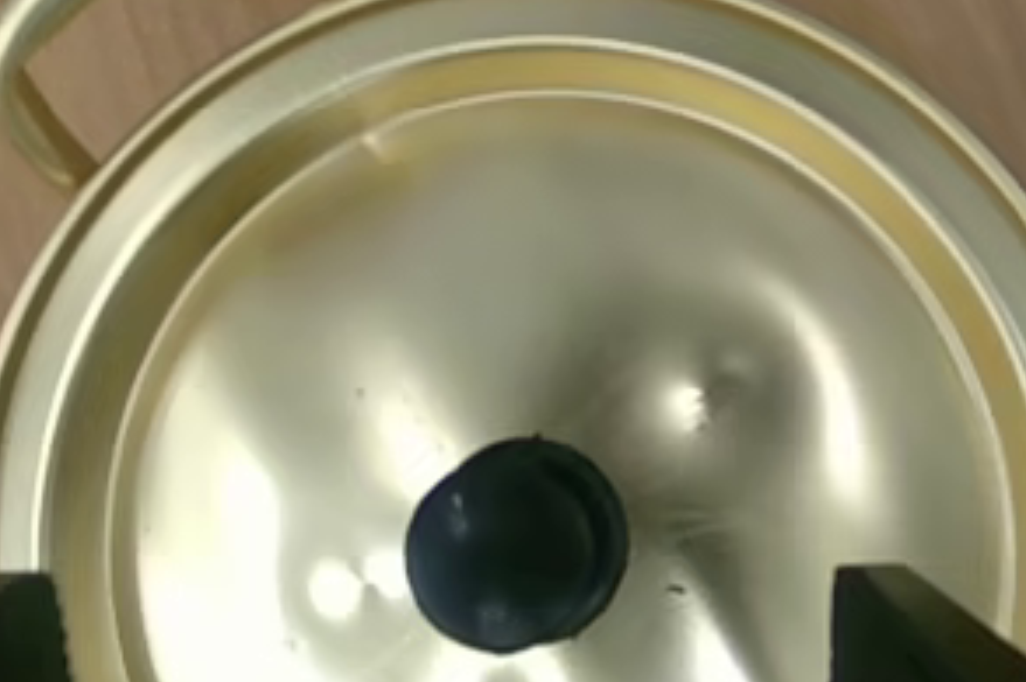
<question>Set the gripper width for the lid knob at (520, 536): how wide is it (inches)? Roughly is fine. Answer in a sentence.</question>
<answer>The real-world width of the lid knob at (520, 536) is close to 1 in.</answer>
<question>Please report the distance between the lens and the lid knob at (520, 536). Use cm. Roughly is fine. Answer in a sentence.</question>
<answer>Seen from the camera, the lid knob at (520, 536) lies at a depth of 16 cm.</answer>
